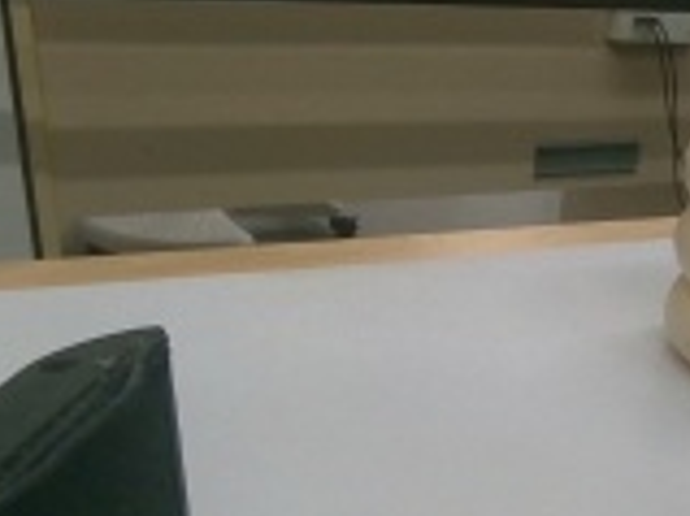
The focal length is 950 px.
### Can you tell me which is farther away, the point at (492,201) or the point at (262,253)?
the point at (492,201)

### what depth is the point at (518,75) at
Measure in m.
1.59 meters

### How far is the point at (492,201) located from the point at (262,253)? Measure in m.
1.17 meters

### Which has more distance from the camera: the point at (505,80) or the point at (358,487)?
the point at (505,80)

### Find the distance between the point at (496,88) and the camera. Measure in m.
1.59 meters

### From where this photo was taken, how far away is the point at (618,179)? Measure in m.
1.70 meters

